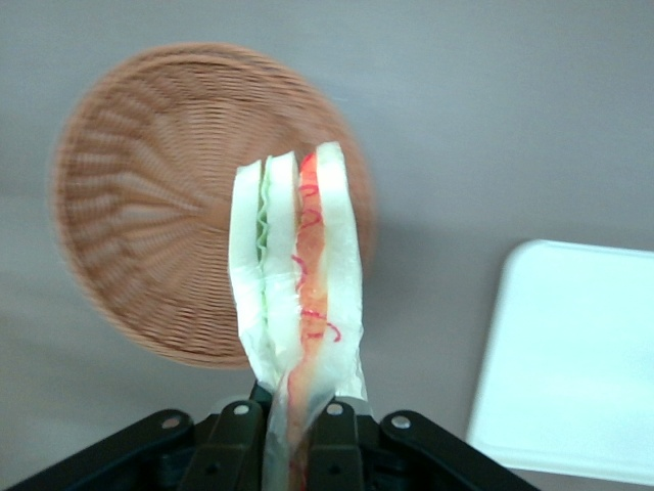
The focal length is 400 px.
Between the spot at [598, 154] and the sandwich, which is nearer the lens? The nearer one is the sandwich.
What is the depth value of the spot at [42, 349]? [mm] Maybe 458 mm.
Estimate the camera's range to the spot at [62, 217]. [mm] The camera is 363 mm from the spot at [62, 217].
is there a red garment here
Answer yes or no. no
